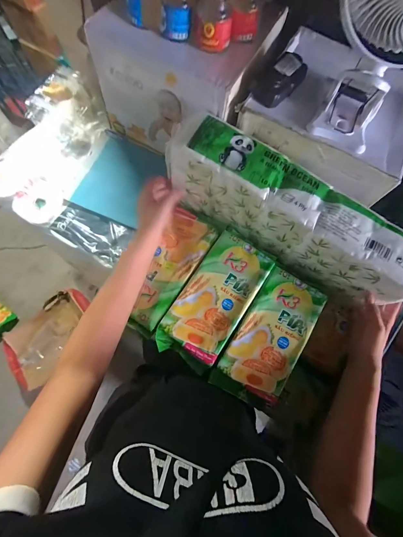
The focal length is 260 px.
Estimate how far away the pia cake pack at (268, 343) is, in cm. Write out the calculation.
Edges: (306, 283), (238, 397)
Actual size ≈ 23.0 cm
Size in the image = sqrt((306 - 238)^2 + (397 - 283)^2) = 133 px
Depth = focal length * actual size / size in the image = 260 * 23.0 / 133 = 45.0 cm
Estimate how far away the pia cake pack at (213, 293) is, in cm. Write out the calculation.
Edges: (233, 231), (160, 351)
Actual size ≈ 24.3 cm
Size in the image = sqrt((233 - 160)^2 + (351 - 231)^2) = 140 px
Depth = focal length * actual size / size in the image = 260 * 24.3 / 140 = 45.1 cm
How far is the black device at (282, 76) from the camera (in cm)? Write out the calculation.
Edges: (301, 57), (258, 103)
Actual size ≈ 9.2 cm
Size in the image = sqrt((301 - 258)^2 + (103 - 57)^2) = 63 px
Depth = focal length * actual size / size in the image = 260 * 9.2 / 63 = 38.0 cm
